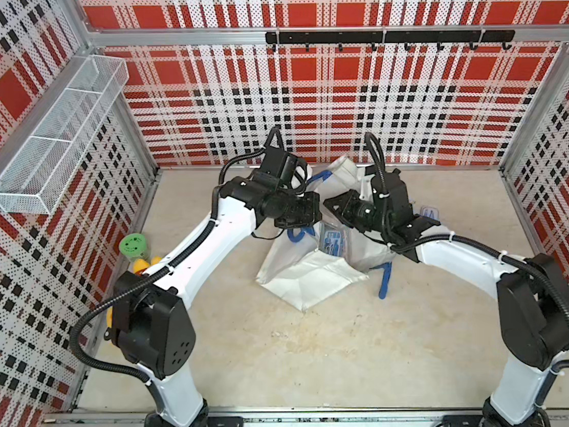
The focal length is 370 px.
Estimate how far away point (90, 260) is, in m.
0.946
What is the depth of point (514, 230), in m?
1.075
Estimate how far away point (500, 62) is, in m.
0.994
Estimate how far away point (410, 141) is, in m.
1.231
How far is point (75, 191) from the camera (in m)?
0.895
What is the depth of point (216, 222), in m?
0.550
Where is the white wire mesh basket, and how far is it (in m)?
(33, 182), 0.695 m
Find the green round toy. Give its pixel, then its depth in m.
(133, 245), 0.995 m
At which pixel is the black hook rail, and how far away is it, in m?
(340, 38), 0.895 m
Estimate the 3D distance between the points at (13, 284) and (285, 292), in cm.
53.7
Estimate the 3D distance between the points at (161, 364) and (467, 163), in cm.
111.7
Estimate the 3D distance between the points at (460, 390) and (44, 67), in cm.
113.0
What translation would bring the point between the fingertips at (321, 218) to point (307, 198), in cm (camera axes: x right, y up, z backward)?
-2.9, 4.2, 9.3
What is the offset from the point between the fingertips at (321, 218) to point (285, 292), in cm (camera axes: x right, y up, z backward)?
-8.5, -17.9, -5.6
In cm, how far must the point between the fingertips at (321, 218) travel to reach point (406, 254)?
22.6
